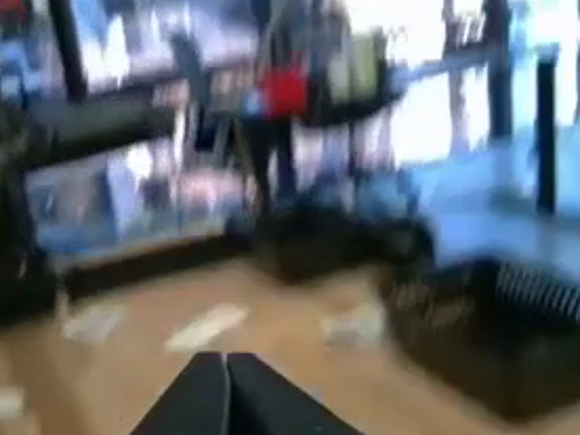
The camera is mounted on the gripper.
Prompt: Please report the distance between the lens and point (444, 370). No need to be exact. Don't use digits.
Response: Forty-seven centimetres.

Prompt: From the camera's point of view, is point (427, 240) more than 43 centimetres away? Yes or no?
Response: Yes.

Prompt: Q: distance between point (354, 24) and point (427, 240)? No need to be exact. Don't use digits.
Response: Two hundred forty centimetres.

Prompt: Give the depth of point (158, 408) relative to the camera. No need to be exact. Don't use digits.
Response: Eight centimetres.

